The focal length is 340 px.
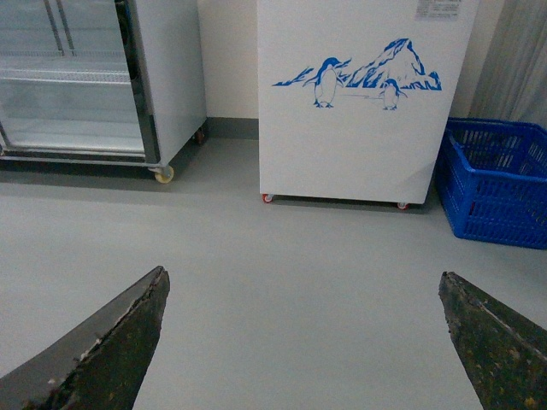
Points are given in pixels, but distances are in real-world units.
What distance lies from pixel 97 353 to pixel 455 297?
8.8 centimetres

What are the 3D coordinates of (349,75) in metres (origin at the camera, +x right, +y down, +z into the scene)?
(0.181, -0.320, 0.812)

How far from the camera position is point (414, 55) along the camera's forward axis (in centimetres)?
77.3

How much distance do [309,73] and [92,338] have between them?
0.840 m

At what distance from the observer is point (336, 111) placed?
85.9 cm

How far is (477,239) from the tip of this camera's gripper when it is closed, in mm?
968

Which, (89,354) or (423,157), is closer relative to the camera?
(89,354)

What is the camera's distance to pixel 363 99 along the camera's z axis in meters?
0.837

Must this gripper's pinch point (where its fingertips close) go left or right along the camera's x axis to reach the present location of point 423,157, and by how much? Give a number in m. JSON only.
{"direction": "right", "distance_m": 0.388}

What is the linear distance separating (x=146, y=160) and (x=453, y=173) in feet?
2.859

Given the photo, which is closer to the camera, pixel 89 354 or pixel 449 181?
pixel 89 354

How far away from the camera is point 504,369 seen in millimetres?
75

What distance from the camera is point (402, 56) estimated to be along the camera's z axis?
2.548ft

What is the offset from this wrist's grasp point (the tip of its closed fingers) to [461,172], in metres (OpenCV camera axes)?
(0.482, -0.117, 0.782)

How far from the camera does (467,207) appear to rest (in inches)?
33.85

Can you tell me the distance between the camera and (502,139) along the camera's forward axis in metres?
1.042

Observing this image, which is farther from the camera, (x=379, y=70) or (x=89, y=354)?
(x=379, y=70)

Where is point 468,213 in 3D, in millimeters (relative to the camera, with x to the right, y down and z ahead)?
(500, 9, 867)

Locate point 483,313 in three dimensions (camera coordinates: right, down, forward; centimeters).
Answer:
(5.0, 2.5, 8.1)

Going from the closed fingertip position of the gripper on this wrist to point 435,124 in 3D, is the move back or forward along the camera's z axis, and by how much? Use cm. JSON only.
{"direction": "forward", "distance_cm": 74.7}

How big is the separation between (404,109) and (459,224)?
13.11 inches

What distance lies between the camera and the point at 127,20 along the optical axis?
817 millimetres

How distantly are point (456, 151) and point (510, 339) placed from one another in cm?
94.9

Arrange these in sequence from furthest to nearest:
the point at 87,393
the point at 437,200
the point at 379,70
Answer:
1. the point at 437,200
2. the point at 379,70
3. the point at 87,393

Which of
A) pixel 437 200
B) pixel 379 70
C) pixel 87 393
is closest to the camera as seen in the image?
pixel 87 393

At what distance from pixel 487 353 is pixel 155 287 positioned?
83 mm

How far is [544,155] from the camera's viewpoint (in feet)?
3.081
